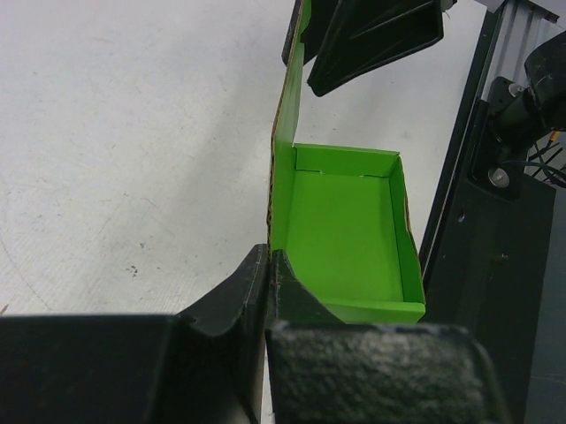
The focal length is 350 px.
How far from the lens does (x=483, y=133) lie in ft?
1.529

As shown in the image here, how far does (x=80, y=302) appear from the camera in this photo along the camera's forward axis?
315 millimetres

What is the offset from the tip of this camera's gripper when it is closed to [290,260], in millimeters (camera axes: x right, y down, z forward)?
(11, 11, 70)

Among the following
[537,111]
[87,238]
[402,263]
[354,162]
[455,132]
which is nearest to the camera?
[402,263]

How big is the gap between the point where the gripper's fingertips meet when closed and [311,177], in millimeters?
127

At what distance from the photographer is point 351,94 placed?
459mm

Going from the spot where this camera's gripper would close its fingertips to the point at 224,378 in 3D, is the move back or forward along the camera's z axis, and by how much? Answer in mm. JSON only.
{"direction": "back", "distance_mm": 95}

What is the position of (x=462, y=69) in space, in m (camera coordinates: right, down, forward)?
(0.272, -0.220, 0.515)

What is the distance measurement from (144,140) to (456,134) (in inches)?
15.69

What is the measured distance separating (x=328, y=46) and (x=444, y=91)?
36.0 cm

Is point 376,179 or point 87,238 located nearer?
point 376,179

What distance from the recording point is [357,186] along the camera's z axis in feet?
0.844

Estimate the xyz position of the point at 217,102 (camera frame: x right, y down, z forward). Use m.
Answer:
(-0.077, -0.136, 0.417)

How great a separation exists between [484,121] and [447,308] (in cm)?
27.4

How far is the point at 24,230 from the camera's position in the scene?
328mm

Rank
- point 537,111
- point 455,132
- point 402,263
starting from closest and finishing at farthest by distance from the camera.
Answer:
1. point 402,263
2. point 537,111
3. point 455,132

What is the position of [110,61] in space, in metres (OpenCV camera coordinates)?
(-0.204, -0.185, 0.412)

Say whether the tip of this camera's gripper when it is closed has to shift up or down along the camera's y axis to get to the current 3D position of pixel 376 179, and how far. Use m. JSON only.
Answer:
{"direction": "up", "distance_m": 0.044}

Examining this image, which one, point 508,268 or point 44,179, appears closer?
point 44,179

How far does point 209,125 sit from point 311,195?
0.206 meters

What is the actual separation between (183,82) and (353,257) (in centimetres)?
31.9

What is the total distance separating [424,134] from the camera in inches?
17.97

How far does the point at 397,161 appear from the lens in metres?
0.250

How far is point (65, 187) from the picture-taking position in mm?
349

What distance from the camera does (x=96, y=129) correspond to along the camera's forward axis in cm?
37.8

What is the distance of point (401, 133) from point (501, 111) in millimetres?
144
